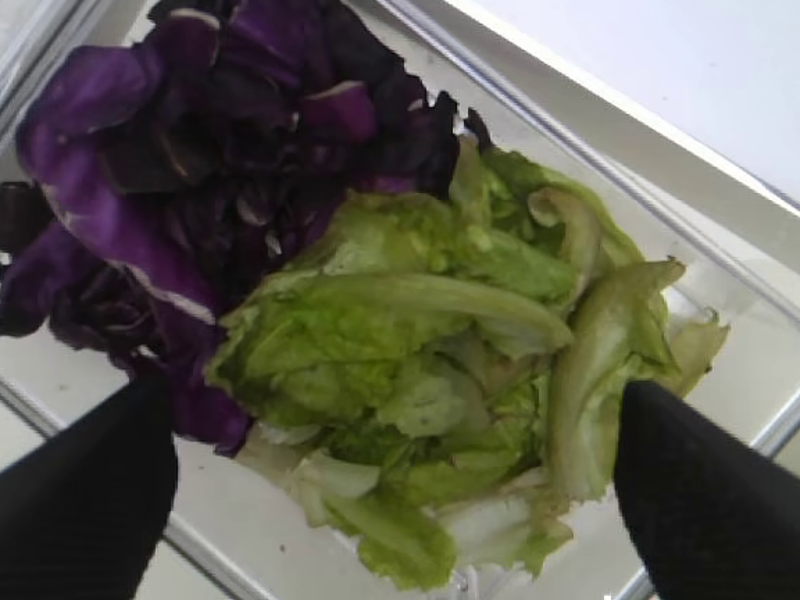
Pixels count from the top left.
In this wrist-cam shot, is the lettuce at <449, 364> on the left or the right side of the fingers? right
How much approach distance remains between the fingertips and the lettuce at <449, 364>? (in inches) A rough figure will do. Leave out the unit. 2
